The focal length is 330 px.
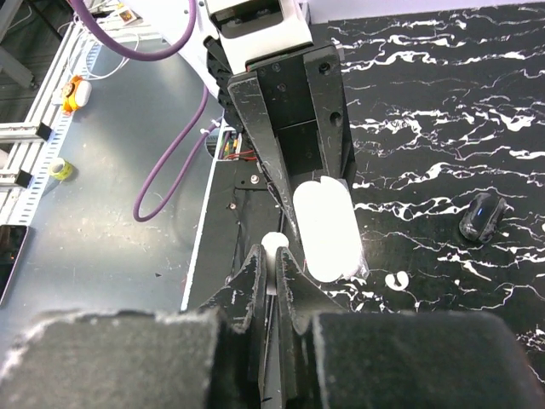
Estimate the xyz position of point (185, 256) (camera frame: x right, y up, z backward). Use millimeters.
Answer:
(-139, -75, -510)

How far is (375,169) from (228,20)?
34.5cm

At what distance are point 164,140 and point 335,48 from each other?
46.2cm

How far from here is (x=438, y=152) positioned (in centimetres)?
48.6

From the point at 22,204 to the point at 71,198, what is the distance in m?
0.108

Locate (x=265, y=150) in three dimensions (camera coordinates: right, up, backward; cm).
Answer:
(-0.7, 4.0, -23.2)

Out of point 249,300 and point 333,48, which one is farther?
point 333,48

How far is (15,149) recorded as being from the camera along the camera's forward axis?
2.244ft

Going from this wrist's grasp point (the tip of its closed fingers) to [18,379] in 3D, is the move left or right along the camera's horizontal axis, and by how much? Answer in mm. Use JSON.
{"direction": "left", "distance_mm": 22}

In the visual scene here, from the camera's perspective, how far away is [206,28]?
352 millimetres

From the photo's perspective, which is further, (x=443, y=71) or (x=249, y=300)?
(x=443, y=71)

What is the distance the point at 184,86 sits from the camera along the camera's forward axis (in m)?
0.645

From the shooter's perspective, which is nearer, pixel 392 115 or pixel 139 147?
pixel 392 115

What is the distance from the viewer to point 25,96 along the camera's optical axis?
1965 millimetres

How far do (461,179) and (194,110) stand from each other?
460 millimetres

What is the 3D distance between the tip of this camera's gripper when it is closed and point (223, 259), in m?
0.357

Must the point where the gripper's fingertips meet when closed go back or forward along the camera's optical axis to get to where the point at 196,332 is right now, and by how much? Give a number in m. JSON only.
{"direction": "back", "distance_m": 0.107}

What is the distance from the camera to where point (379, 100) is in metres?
0.540

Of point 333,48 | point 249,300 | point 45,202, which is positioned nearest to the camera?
point 249,300

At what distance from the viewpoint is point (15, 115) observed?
1.915 meters

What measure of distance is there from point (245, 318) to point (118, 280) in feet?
1.664

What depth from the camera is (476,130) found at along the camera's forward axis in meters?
0.487

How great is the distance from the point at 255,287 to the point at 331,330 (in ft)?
0.209

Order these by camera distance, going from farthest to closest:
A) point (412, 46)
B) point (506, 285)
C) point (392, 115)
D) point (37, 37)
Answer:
point (37, 37) > point (412, 46) > point (392, 115) > point (506, 285)

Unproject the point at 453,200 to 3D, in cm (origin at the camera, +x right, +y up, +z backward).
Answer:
(24.5, 1.0, -45.6)

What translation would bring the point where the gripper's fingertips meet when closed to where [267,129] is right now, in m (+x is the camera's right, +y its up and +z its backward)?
(-0.004, 0.074, -0.080)

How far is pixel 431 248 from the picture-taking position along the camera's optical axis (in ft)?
1.443
